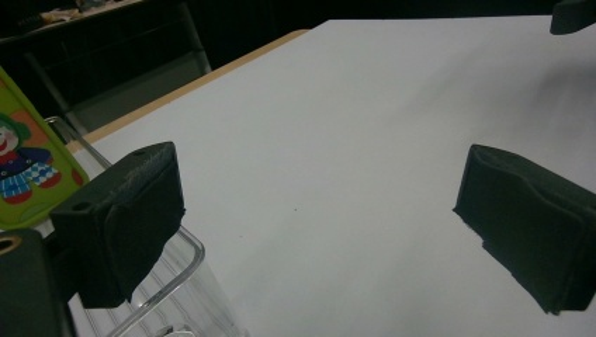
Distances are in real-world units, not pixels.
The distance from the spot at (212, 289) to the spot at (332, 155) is 14.7 cm.
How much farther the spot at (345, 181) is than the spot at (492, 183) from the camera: 16.2 cm.
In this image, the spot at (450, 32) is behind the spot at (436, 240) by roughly 28.0 cm.
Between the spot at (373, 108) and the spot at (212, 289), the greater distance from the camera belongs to the spot at (373, 108).
